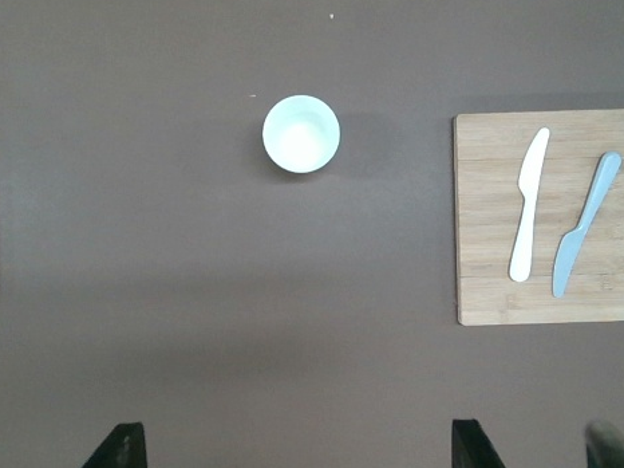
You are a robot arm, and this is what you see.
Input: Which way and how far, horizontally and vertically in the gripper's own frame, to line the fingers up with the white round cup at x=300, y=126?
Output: left: 1.9 cm, then up: 13.3 cm
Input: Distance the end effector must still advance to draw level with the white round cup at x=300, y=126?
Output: about 39.8 cm
